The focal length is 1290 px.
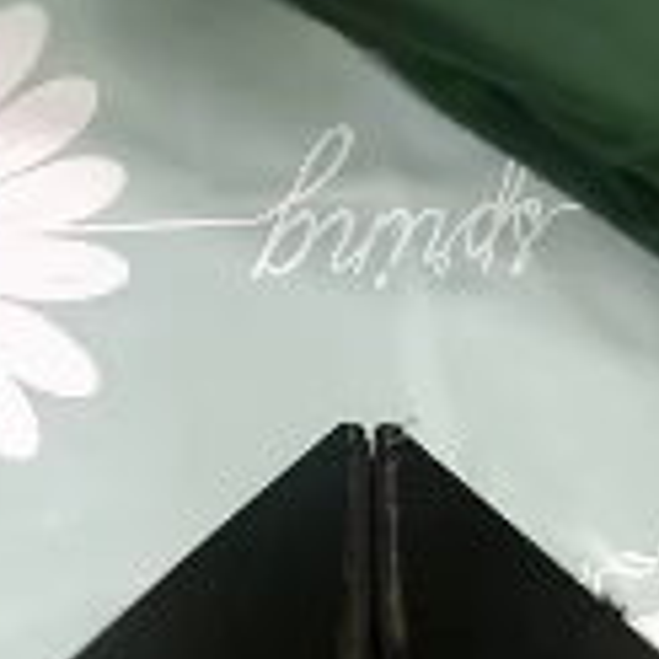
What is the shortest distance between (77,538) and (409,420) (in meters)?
0.096

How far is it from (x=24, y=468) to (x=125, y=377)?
3.0cm

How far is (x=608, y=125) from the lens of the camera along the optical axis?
0.337 m

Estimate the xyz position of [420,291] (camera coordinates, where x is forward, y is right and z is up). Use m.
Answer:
(0.343, 0.024, 0.010)

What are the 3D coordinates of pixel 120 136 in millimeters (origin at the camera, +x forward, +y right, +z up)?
(289, -47, 43)

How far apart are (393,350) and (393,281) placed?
0.018 metres

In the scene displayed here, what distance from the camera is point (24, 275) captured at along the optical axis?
28.0cm

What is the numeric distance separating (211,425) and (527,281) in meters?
0.108

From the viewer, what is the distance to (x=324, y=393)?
0.328 m

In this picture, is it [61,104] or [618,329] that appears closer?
[61,104]

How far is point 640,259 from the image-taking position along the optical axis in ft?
1.288

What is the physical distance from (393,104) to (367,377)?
71mm

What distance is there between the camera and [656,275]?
397mm

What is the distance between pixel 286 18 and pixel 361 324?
3.13 inches

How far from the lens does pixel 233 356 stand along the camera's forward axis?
0.312 m

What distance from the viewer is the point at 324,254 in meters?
0.324

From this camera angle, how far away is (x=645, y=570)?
40.6 cm

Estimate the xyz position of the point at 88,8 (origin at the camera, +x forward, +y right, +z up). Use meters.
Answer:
(0.281, -0.053, 0.070)

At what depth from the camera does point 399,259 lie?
1.108 feet
